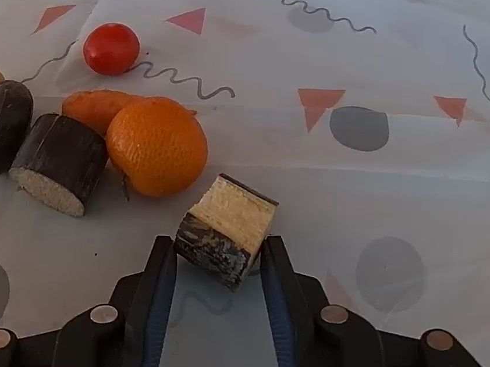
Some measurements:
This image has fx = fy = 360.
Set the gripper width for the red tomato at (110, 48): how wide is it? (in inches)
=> 1.2 in
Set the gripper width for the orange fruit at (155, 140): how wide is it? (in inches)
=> 1.3 in
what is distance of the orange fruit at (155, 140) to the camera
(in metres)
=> 0.124 m
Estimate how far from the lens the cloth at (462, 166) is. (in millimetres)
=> 148 mm
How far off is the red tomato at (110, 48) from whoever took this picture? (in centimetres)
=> 17.5 cm
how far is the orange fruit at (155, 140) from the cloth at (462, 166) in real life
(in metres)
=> 0.146 m
